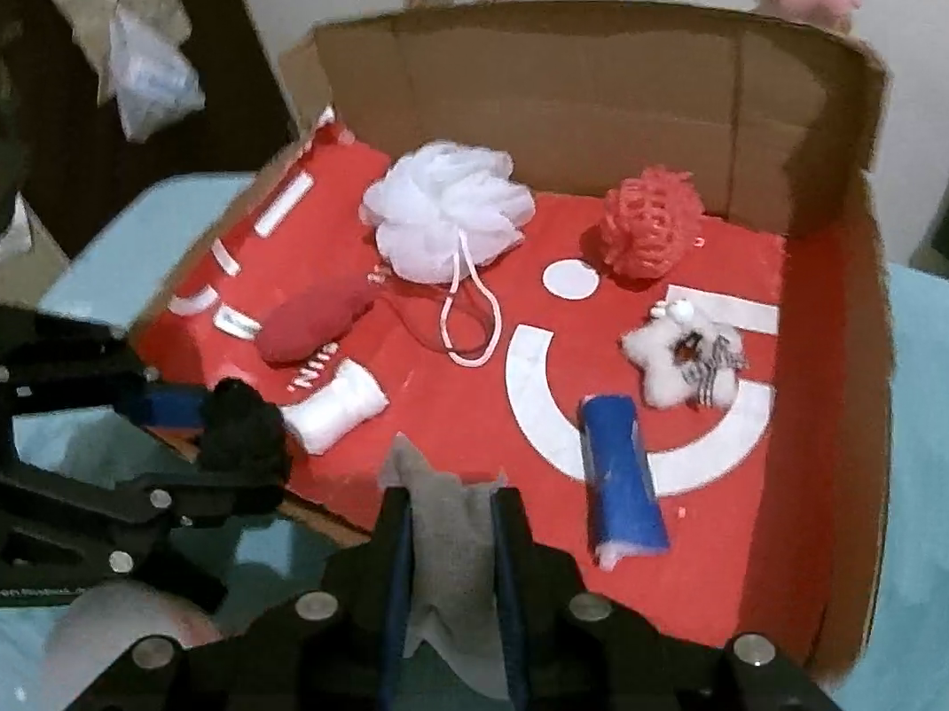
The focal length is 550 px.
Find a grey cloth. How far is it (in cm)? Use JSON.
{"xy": [453, 550], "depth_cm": 11.3}
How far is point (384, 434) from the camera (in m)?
0.265
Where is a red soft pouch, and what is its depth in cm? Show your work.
Location: (311, 324)
Opposite edges: (259, 355), (375, 279)
Size in the image = √((375 - 259)² + (355 - 279)²) = 139 px
True size ≈ 8.0 cm
Depth = focal length × true size / size in the image = 550 × 8.0 / 139 = 31.7 cm
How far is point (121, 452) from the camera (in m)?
0.307
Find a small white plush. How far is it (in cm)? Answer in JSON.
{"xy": [688, 364], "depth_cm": 23.8}
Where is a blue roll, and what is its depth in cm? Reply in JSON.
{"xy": [622, 484], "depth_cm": 20.5}
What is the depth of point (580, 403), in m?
0.252
